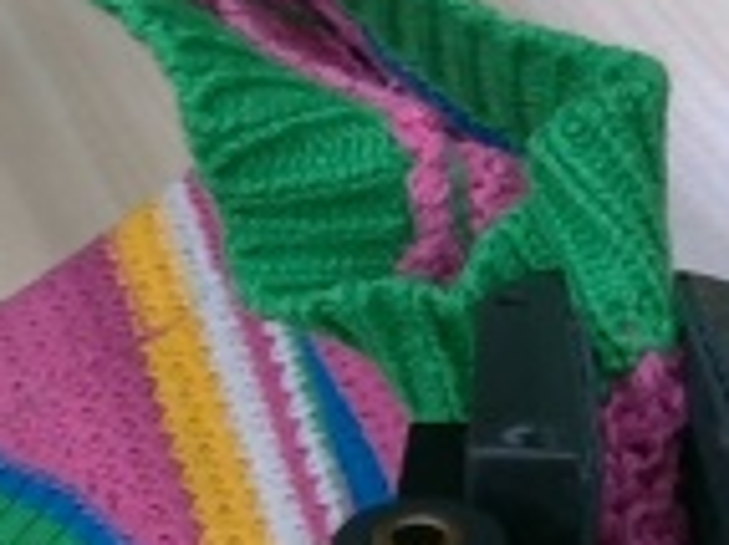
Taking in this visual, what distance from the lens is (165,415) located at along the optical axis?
227 mm

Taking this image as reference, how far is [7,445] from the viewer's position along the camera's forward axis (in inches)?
9.18

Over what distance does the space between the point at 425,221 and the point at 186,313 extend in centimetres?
11.2

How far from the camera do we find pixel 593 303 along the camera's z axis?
101 mm

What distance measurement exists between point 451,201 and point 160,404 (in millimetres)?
114

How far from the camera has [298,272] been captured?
14.0 centimetres

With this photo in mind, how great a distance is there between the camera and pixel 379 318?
0.123 metres

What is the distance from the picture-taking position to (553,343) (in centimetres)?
8.9

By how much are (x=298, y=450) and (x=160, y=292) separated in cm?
4.8

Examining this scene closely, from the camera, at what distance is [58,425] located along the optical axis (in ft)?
0.764

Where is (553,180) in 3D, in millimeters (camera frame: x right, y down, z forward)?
(19, -9, 112)

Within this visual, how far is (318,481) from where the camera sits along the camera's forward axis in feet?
0.696

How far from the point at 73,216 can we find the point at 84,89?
36 millimetres

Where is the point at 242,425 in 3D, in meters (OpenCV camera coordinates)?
(-0.023, 0.030, 0.222)

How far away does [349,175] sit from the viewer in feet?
0.430

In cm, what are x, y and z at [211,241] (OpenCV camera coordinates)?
(-3.1, -0.6, 24.2)
